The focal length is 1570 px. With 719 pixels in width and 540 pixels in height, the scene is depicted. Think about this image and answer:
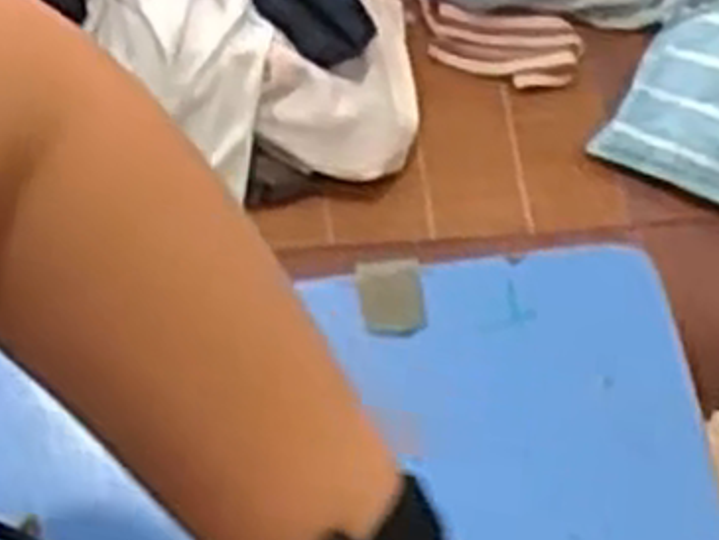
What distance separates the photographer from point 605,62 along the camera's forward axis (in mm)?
1081

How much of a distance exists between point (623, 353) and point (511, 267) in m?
0.054

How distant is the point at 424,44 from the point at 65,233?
757 mm

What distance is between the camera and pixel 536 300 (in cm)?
62.3

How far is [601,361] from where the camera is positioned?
618mm

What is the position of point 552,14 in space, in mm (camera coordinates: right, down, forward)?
(133, -176, 1082)

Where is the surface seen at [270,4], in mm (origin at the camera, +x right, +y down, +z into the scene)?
(-56, -168, 984)

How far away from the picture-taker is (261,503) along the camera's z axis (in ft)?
1.281

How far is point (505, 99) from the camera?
107.3 cm

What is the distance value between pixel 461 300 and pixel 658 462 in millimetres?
96

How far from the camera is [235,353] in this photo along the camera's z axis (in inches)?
14.62

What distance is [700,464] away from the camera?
616 mm

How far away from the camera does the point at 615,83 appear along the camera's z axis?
1085 millimetres

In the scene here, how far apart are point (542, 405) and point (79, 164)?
0.305 m

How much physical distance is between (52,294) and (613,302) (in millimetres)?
308

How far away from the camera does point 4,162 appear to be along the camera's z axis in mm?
348

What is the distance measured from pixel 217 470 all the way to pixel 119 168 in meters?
0.081

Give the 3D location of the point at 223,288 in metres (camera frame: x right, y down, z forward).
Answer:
(-0.032, 0.004, 0.370)
